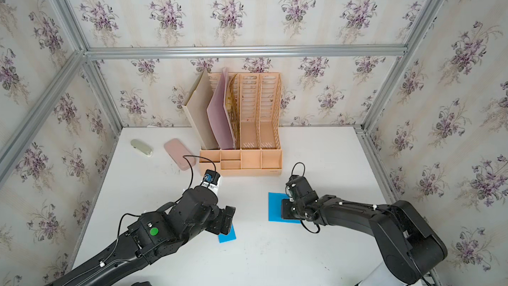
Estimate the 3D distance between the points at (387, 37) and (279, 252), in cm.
86.9
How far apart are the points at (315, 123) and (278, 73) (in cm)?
34.7
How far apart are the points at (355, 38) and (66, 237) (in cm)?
124.3
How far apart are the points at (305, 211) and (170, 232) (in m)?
0.387
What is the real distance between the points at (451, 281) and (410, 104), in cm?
62.0
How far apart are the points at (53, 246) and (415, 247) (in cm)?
97.0
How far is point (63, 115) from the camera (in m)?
0.873
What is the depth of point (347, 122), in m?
1.273
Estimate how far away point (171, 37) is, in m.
0.955
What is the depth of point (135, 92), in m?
1.137
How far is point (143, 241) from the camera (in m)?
0.464
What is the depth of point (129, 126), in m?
1.260
